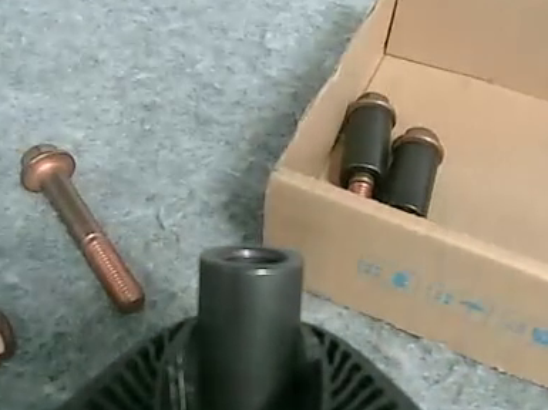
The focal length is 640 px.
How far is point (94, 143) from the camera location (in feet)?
0.858

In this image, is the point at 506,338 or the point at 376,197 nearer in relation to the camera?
the point at 506,338

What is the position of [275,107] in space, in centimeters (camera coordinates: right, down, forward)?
(0.1, -4.3, 28.3)

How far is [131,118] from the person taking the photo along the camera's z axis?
272mm

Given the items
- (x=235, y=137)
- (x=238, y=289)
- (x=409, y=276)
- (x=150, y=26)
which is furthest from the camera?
(x=150, y=26)

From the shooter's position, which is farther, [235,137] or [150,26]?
[150,26]

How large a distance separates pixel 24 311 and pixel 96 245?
0.030 meters

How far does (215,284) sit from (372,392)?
0.033 meters

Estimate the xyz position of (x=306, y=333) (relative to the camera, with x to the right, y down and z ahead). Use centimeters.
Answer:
(0.6, 2.5, 12.3)

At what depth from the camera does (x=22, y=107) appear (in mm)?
273

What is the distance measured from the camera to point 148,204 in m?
0.242

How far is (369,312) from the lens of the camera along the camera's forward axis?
0.691ft

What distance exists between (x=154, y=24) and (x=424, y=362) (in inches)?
8.23

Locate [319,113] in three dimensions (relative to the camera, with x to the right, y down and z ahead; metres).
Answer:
(0.016, -0.031, 0.219)

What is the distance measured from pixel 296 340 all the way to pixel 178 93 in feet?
0.616

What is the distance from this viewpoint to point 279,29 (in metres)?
0.323

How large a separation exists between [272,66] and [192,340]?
20.5 centimetres

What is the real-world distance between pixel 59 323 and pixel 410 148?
0.464ft

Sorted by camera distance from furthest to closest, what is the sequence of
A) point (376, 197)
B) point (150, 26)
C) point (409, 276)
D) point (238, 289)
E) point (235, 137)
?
1. point (150, 26)
2. point (235, 137)
3. point (376, 197)
4. point (409, 276)
5. point (238, 289)

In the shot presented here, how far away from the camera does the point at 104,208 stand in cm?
23.9

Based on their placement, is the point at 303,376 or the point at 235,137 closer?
the point at 303,376

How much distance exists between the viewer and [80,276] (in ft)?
0.717

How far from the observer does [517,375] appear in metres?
0.202
